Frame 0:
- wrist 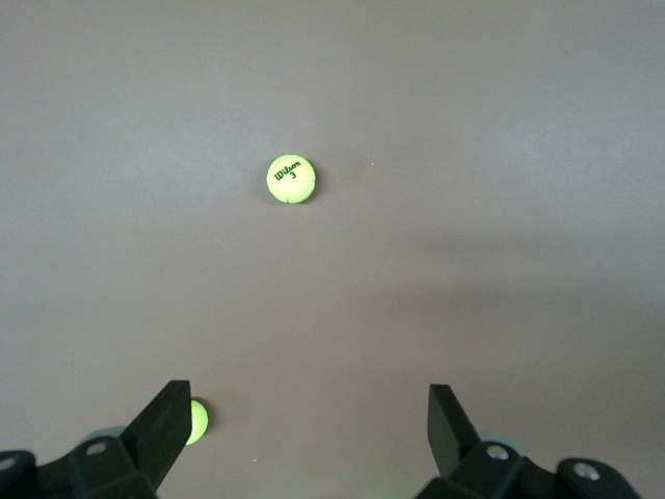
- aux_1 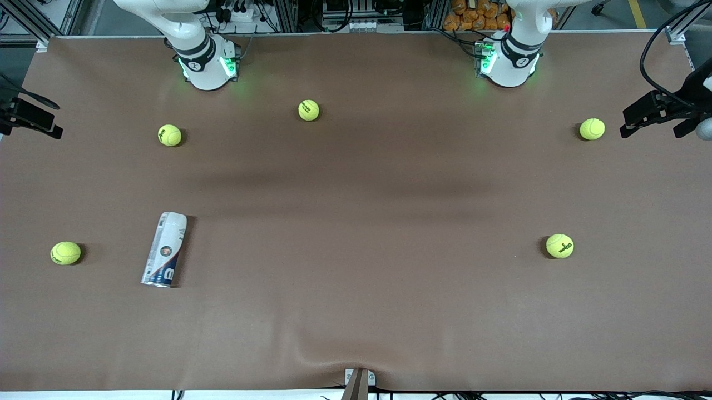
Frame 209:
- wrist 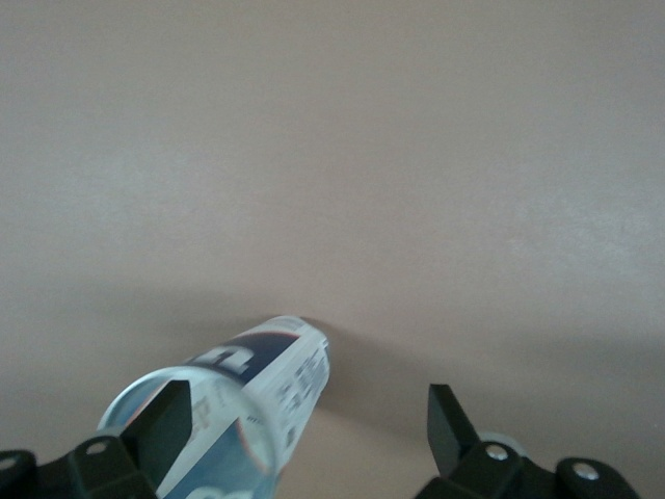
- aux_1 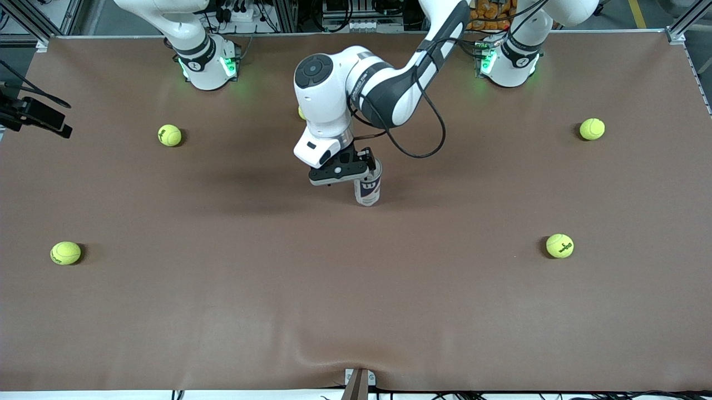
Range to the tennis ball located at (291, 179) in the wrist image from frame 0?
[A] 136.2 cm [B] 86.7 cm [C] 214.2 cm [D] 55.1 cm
D
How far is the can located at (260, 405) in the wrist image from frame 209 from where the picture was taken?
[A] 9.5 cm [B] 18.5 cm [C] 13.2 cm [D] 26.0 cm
B
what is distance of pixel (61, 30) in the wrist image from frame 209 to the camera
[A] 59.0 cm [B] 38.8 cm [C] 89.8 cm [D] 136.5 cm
B
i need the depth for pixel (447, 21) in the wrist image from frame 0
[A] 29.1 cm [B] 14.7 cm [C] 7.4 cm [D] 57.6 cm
D
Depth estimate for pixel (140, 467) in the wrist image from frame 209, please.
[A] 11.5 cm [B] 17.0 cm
A
